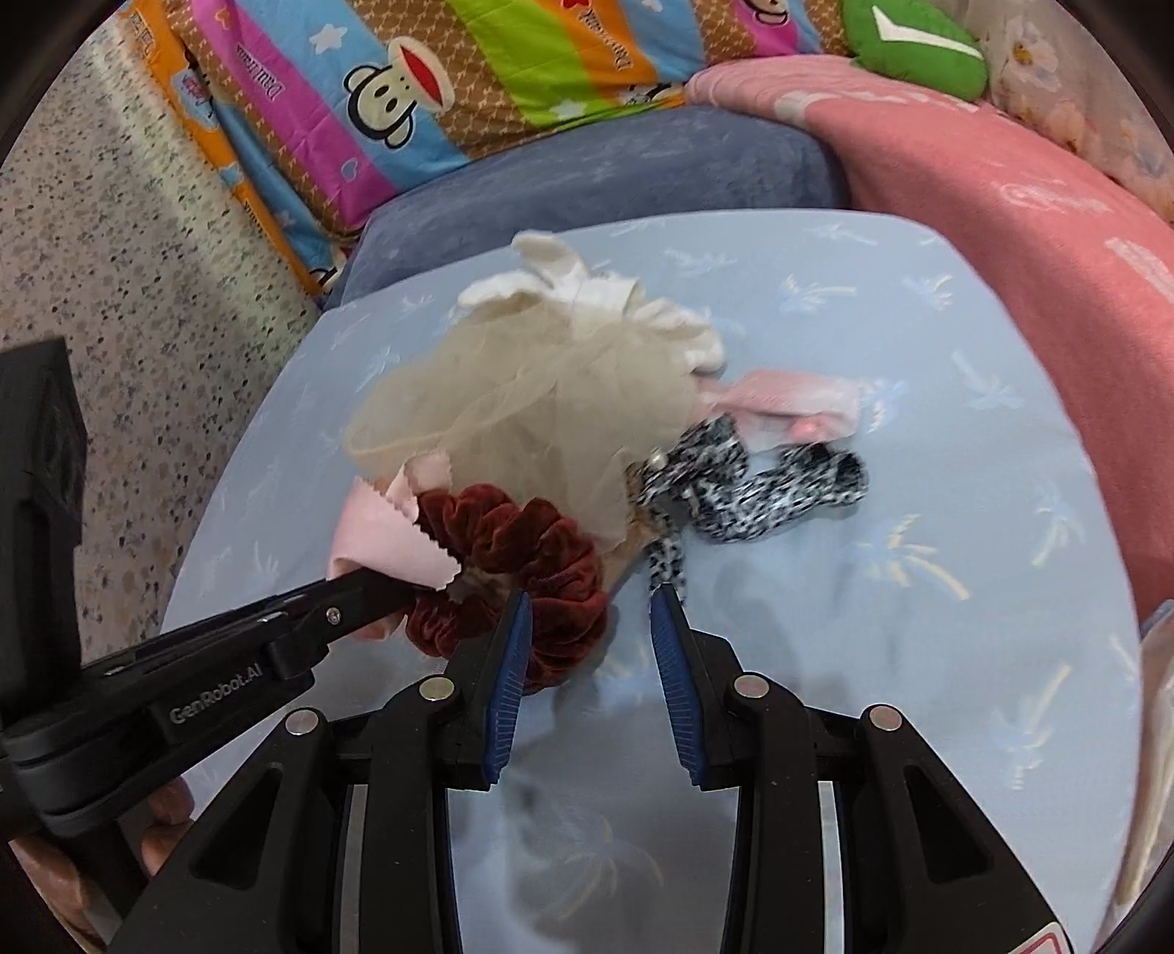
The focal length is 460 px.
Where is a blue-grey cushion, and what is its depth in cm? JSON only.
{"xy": [690, 157], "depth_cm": 46.0}
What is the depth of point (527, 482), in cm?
16.3
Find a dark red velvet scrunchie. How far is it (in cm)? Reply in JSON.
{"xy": [532, 544], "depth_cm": 14.1}
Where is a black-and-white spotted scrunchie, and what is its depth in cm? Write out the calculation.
Position in the image: (703, 472)
Opposite edges: (701, 423), (762, 535)
Apparent size = sqrt((762 - 701)^2 + (535 - 423)^2) = 128 px
Real size ≈ 4.9 cm
Distance from the camera = focal length * real size / apparent size = 460 * 4.9 / 128 = 17.6 cm
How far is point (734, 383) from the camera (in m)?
0.197
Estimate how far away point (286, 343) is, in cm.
67.0
